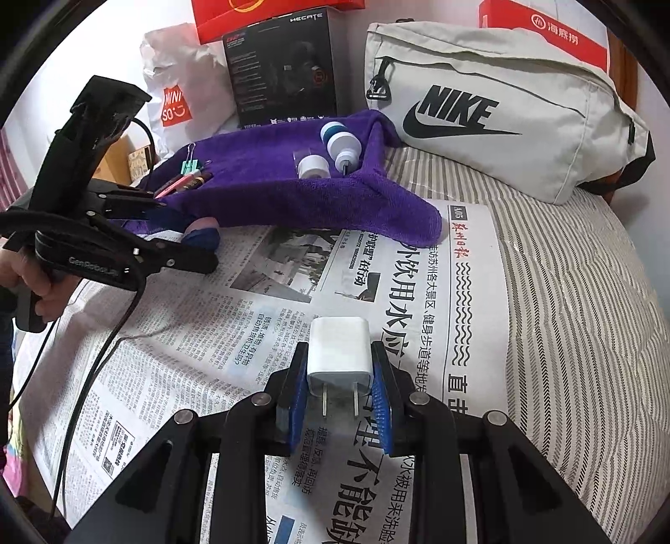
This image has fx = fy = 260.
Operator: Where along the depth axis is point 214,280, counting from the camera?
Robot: 171 millimetres
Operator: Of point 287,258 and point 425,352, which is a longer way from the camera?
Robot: point 287,258
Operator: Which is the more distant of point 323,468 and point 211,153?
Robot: point 211,153
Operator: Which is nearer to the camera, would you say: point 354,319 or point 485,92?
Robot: point 354,319
